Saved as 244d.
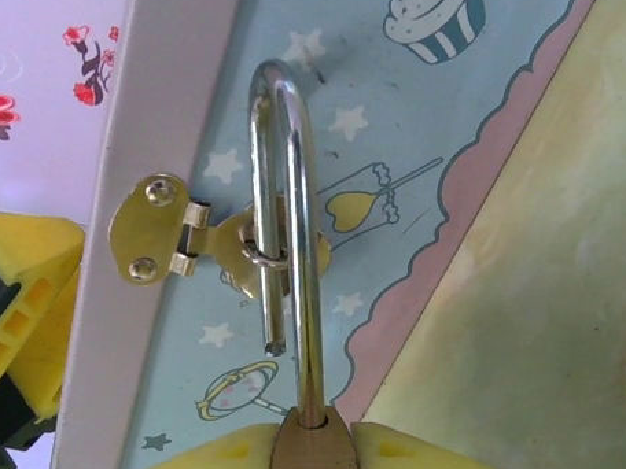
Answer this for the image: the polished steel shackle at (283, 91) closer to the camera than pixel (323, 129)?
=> yes
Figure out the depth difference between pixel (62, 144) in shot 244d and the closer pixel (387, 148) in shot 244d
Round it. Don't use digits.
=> fifty-eight centimetres
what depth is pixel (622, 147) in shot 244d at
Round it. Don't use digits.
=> eight centimetres
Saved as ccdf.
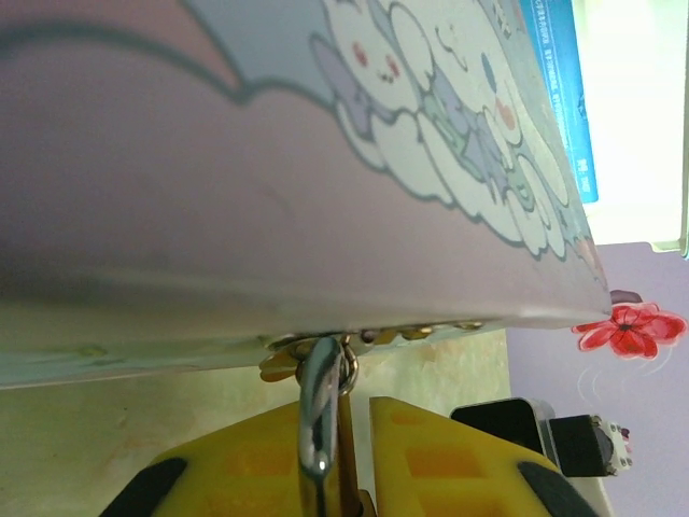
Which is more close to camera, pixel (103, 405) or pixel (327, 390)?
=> pixel (327, 390)
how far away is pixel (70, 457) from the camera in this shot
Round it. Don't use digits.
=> nine centimetres
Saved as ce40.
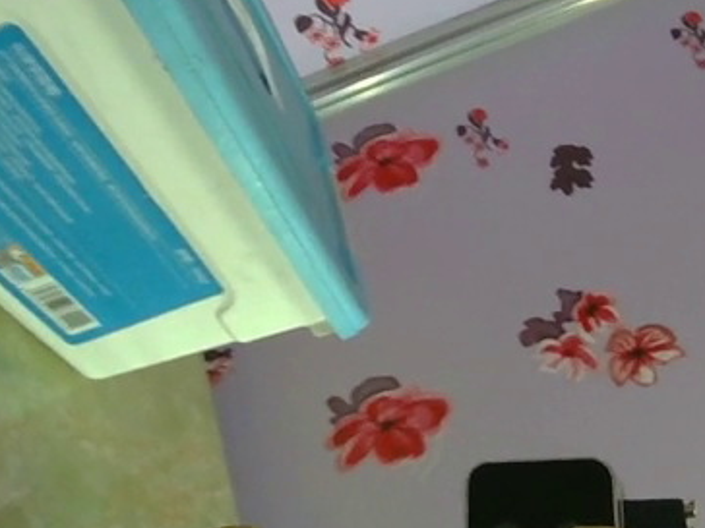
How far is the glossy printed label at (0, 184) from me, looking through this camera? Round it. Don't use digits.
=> thirty-seven centimetres
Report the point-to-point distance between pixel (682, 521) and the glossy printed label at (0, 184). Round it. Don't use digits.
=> thirty-two centimetres
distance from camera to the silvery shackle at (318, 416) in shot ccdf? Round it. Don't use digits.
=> six centimetres
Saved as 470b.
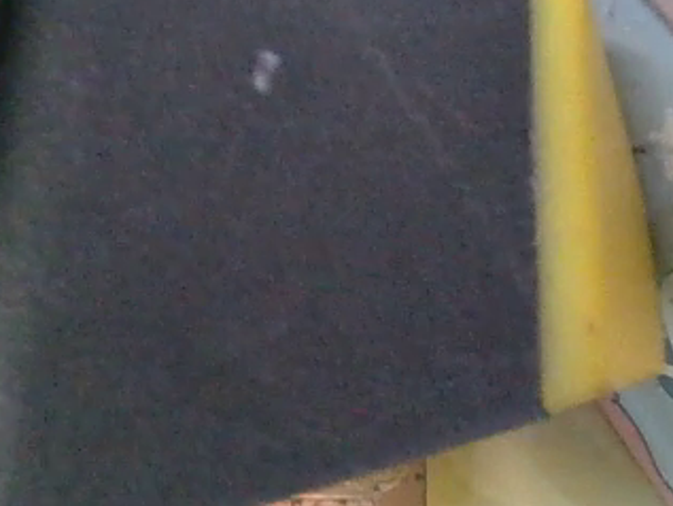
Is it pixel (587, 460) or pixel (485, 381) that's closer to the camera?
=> pixel (485, 381)
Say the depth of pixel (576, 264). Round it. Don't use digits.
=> five centimetres
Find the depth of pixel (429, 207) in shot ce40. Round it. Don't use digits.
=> seventy-eight centimetres
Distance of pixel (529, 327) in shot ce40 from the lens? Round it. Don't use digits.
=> seventy-one centimetres
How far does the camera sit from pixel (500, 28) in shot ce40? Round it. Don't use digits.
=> eighty-one centimetres
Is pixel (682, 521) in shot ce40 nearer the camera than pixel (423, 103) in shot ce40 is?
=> yes
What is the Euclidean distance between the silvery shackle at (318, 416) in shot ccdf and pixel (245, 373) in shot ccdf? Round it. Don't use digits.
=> nine centimetres
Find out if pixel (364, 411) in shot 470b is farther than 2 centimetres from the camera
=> yes
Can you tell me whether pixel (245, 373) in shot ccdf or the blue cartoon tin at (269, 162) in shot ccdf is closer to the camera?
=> the blue cartoon tin at (269, 162) in shot ccdf
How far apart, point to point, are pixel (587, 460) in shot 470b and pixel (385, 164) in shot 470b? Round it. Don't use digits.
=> seven centimetres
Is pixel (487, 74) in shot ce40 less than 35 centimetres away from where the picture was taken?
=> no
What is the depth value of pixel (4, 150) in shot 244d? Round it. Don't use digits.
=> sixty-eight centimetres
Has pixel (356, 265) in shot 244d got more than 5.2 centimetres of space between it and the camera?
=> yes
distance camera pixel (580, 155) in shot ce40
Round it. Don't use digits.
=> seventy-six centimetres
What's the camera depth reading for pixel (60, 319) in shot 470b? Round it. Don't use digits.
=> four centimetres
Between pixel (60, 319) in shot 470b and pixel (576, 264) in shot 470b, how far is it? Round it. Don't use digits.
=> three centimetres
